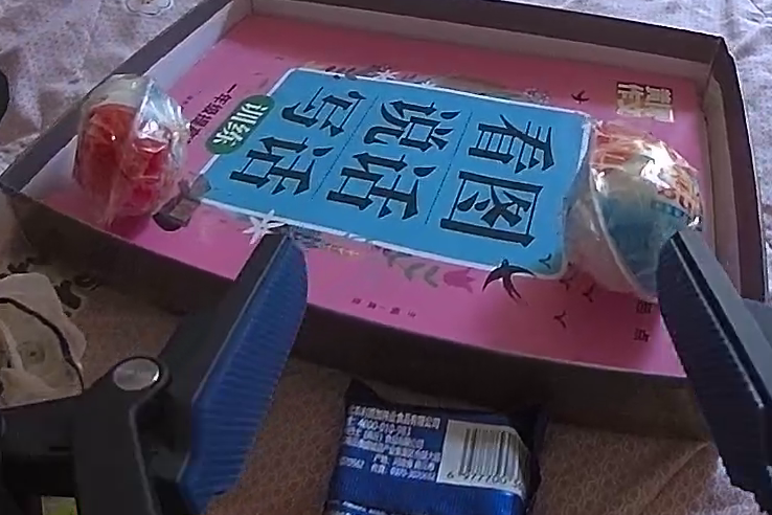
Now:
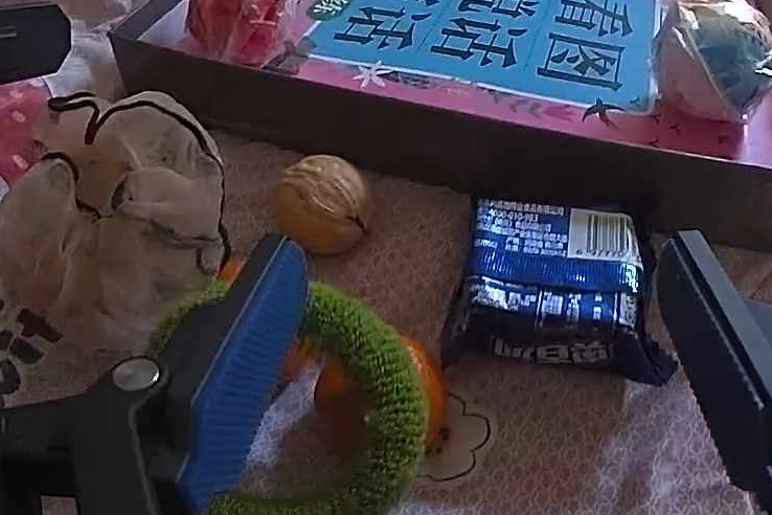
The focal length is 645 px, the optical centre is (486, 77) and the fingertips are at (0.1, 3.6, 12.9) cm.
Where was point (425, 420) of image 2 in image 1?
out of view
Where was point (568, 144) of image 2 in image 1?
[446, 349]
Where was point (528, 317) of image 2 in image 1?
out of view
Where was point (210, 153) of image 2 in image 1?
[71, 357]
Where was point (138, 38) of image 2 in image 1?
[22, 188]
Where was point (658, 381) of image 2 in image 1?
out of view
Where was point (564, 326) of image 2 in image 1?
out of view
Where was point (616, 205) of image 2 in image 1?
[500, 413]
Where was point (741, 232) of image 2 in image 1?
[651, 424]
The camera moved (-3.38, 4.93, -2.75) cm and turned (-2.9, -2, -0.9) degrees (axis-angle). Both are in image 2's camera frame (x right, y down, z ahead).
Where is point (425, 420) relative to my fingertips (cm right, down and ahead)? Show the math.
Match in image 1: out of view, so can't triangulate
Depth ≈ 13.8 cm
Right of the camera ≈ -1.5 cm
Down from the camera ≈ 8.2 cm
From the fingertips = (right, down, depth) - fingertips = (-1.5, 8.2, 13.8) - (0.1, 3.6, 12.9) = (-1.6, 4.6, 0.9) cm
Would closing now pinch that exact spot? no
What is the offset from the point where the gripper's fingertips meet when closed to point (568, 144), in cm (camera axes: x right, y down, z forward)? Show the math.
Match in image 1: (446, 349)
Lens distortion: too large to triangulate
Depth ≈ 21.0 cm
Right of the camera = (x - centre x) * depth / focal length = (568 - 486) * 21.0 / 645 = 2.7 cm
Down from the camera = (y - centre y) * depth / focal length = (144 - 77) * 21.0 / 645 = 2.2 cm
From the fingertips = (right, down, depth) - fingertips = (2.7, 2.2, 21.0) - (0.1, 3.6, 12.9) = (2.6, -1.4, 8.1) cm
Would closing now pinch that exact spot? no
